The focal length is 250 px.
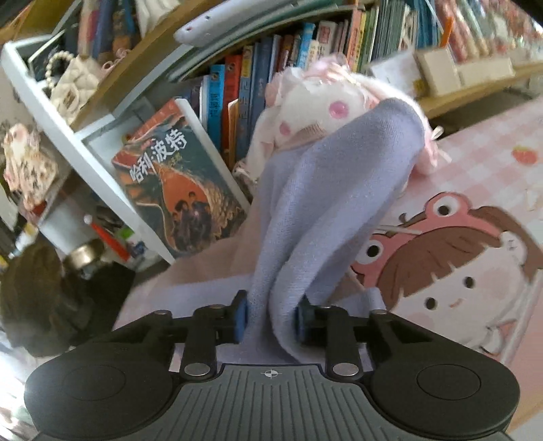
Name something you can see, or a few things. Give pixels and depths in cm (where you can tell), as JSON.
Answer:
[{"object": "large book", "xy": [176, 190], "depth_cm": 34.4}, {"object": "lavender cloth", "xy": [325, 204]}]

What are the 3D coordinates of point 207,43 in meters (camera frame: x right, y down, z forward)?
(-0.089, -0.261, 0.267)

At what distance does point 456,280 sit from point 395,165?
11.6 cm

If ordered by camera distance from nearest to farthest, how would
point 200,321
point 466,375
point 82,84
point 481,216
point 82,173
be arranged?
point 466,375
point 200,321
point 481,216
point 82,84
point 82,173

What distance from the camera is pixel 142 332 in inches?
2.99

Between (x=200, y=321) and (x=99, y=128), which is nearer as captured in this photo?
(x=200, y=321)

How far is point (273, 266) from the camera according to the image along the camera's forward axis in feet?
0.414

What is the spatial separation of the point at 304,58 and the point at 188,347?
1.260 ft

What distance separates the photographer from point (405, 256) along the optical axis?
20.9 centimetres

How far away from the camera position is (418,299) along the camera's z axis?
174mm

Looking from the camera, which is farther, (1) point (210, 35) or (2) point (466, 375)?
(1) point (210, 35)

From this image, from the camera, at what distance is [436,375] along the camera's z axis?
0.163 feet

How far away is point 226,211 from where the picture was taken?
0.345 meters

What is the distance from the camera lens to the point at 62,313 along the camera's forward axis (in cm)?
39.3

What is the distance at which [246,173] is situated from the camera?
342 mm

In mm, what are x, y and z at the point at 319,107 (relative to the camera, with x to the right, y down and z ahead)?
(47, -125, 224)

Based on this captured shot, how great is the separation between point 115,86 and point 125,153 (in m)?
0.114

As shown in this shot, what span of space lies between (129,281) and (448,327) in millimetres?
631
